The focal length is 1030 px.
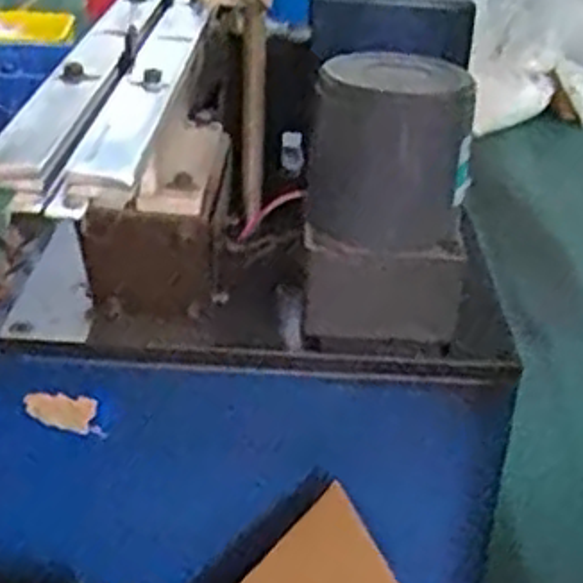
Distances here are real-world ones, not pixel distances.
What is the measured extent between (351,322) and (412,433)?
64mm

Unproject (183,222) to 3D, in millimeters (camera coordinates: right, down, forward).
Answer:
(-49, -31, 467)

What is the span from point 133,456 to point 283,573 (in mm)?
96

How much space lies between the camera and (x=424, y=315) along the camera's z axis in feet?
1.69

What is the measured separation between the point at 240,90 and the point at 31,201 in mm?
270

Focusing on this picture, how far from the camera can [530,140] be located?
157.4 centimetres

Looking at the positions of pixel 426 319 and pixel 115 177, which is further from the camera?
pixel 426 319

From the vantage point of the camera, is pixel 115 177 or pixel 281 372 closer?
pixel 115 177

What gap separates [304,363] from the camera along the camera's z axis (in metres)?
0.51

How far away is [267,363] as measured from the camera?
0.51 metres

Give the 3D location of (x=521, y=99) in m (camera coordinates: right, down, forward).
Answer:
(0.364, -0.304, 1.628)

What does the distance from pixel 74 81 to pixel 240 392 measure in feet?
0.55

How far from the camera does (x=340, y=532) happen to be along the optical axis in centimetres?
48.6

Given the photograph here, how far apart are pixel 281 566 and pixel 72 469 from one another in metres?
0.12

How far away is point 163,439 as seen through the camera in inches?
20.57

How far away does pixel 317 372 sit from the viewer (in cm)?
51.2

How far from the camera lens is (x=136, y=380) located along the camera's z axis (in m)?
0.52

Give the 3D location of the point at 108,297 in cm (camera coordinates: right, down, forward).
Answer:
(-9.2, 0.3, 52.0)

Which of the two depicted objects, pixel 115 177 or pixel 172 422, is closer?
pixel 115 177

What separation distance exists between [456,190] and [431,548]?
18.2cm

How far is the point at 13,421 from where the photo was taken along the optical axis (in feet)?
1.73
